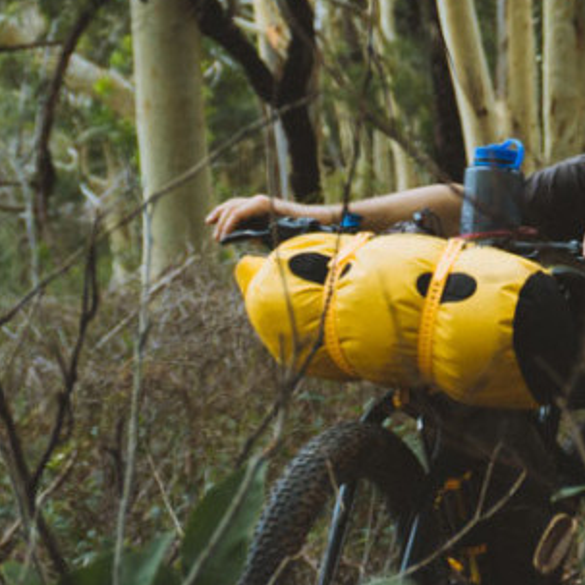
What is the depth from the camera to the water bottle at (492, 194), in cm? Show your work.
Edges: (496, 142), (489, 236)
Actual span across the line of sight ≈ 21.5 cm
Span in pixels = √((496 − 489)² + (236 − 142)²) = 94 px
Focal length ≈ 1240 px
Depth = focal length × actual span ÷ span in pixels = 1240 × 21.5 ÷ 94 = 283.6 cm
